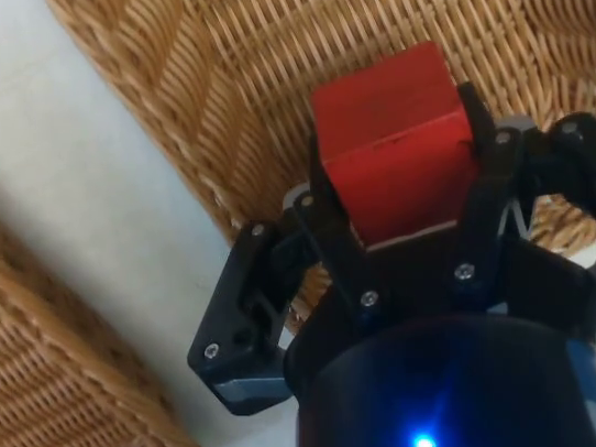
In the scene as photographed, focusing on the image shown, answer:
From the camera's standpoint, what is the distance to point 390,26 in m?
0.294

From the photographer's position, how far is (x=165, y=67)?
10.02 inches

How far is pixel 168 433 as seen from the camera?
34.8cm

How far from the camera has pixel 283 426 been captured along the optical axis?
17.48 inches

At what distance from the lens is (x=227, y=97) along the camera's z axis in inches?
11.37

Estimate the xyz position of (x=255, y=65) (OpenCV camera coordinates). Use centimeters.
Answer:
(-1.9, -7.0, 29.8)

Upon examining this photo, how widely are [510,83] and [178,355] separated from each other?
0.790ft

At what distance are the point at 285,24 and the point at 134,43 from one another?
0.076 meters

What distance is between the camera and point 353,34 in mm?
294

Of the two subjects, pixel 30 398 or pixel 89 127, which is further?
pixel 30 398

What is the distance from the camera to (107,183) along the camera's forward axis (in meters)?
0.336

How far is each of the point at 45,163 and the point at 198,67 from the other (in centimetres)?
10.3

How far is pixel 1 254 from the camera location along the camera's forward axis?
1.025 ft

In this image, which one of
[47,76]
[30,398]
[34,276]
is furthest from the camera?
[30,398]

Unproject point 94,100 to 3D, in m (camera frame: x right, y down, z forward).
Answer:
(-0.093, -0.056, 0.312)

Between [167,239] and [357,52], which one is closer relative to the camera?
[357,52]

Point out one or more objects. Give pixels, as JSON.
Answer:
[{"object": "cube", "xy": [388, 140]}]

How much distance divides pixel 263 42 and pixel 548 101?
5.43 inches
